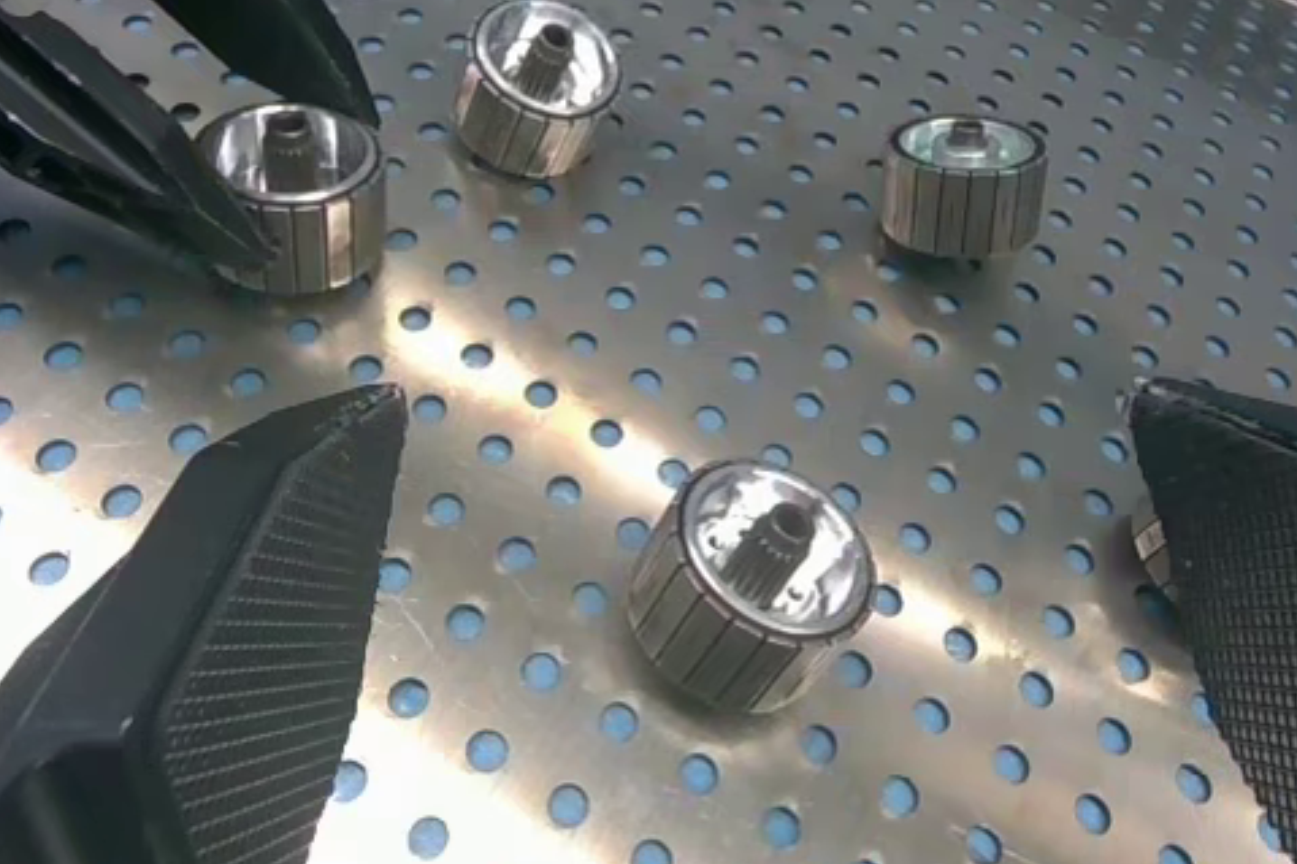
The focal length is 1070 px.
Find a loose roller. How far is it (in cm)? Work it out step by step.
Location: (756, 583)
Edge pixels: (662, 681), (824, 496)
Size in the image = √((824 − 662)² + (681 − 496)²) = 246 px
Real size ≈ 4.2 cm
Distance from the camera = focal length × real size / size in the image = 1070 × 4.2 / 246 = 18.3 cm
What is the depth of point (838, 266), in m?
0.263
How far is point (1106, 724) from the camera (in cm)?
20.3
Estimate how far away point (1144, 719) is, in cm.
20.4
